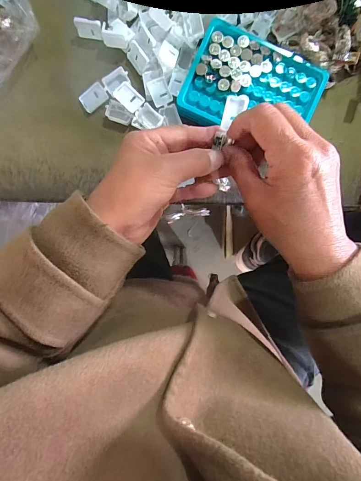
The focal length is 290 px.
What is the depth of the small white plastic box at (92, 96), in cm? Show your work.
Edge pixels: (82, 107), (105, 89)
True span ~ 3.0 cm
Apparent span = sqrt((105 - 82)**2 + (107 - 89)**2) = 29 px
Depth = focal length * true span / apparent span = 290 * 3.0 / 29 = 30.0 cm
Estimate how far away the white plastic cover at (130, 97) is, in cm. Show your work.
Edge pixels: (118, 86), (139, 108)
True span ~ 3.1 cm
Apparent span = sqrt((139 - 118)**2 + (108 - 86)**2) = 30 px
Depth = focal length * true span / apparent span = 290 * 3.1 / 30 = 30.0 cm
